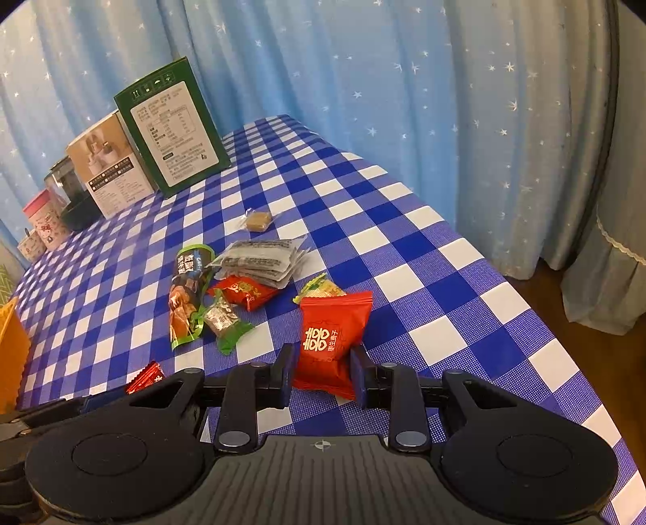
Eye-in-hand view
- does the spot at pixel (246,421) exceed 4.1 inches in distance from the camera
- No.
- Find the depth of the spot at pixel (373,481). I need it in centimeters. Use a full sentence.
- The spot at pixel (373,481) appears at a camera distance of 4.6 centimeters.
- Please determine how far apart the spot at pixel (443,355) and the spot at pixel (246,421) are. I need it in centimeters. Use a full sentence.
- The distance from the spot at pixel (443,355) to the spot at pixel (246,421) is 14.0 centimeters.
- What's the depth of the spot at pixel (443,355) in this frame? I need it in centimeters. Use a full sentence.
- From where the picture was taken, the spot at pixel (443,355) is about 16.9 centimeters away.
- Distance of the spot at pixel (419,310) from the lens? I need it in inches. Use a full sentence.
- The z-distance from the camera to the spot at pixel (419,310) is 7.7 inches.
